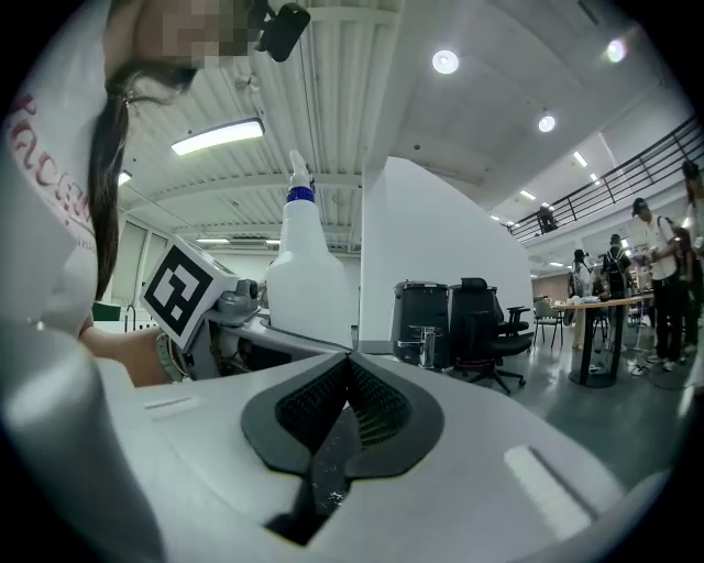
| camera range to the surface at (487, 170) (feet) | 14.0 |
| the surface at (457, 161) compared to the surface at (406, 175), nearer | surface at (406, 175) |
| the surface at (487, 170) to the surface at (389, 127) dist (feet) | 19.8 |
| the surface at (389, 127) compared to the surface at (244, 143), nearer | surface at (389, 127) |
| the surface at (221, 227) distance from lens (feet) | 11.3 |
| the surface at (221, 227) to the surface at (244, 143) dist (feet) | 9.6 |
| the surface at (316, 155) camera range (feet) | 5.6 |
